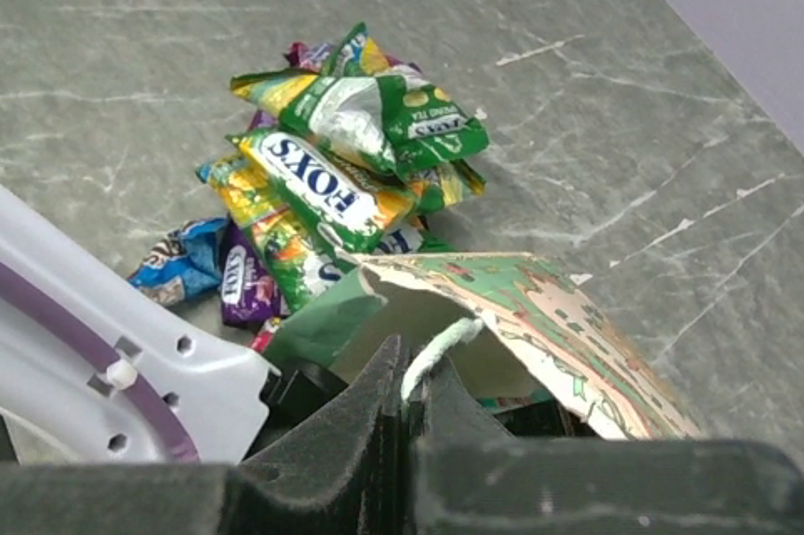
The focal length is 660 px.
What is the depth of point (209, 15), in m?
0.605
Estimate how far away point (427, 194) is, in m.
0.477
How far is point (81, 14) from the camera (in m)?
0.587
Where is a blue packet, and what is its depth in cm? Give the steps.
Position in the image: (181, 268)
Edge pixels: (171, 232), (195, 297)
Span in pixels = √((195 − 171)² + (297 − 232)²) = 69 px
Real span ≈ 5.3 cm
Depth = focal length × real span / span in pixels = 660 × 5.3 / 69 = 50.7 cm
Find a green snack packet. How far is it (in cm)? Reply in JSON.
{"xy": [345, 204], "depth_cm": 43.6}
